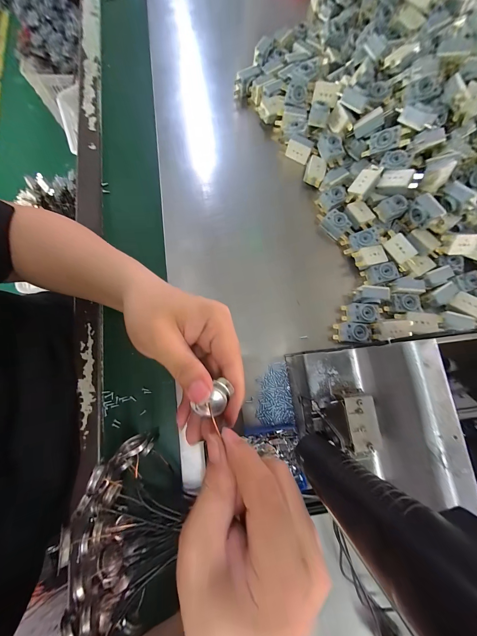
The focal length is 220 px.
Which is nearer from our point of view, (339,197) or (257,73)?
(339,197)

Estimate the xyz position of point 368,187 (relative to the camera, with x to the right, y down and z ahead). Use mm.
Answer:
(188, -188, 323)

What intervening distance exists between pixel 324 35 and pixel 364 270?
43.0 cm

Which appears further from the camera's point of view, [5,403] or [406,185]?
[5,403]

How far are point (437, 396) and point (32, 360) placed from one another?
516 millimetres

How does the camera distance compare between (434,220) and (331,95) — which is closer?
(434,220)

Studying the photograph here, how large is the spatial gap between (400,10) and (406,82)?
21.0 centimetres

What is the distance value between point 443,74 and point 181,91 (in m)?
0.401

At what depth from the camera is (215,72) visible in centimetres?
40.3

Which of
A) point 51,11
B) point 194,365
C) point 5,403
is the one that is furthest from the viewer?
point 51,11

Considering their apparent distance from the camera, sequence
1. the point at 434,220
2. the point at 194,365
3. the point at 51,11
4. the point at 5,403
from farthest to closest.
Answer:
the point at 51,11
the point at 5,403
the point at 434,220
the point at 194,365

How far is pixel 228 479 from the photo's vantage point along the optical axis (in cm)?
13.2

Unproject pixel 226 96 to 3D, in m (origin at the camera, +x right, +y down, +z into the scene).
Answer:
(-0.021, -0.396, 0.402)

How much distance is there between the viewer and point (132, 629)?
23.1 cm

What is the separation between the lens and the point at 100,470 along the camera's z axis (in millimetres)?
213

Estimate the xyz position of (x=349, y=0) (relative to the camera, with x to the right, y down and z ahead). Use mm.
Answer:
(210, -602, 427)

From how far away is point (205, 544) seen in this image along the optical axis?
0.402 ft

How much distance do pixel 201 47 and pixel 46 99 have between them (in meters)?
1.350

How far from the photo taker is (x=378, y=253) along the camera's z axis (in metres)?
0.319

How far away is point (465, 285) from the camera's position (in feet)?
1.041

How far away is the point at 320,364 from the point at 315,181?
0.291 meters

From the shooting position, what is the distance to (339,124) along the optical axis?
0.345 meters

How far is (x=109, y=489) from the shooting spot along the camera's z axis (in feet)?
0.780
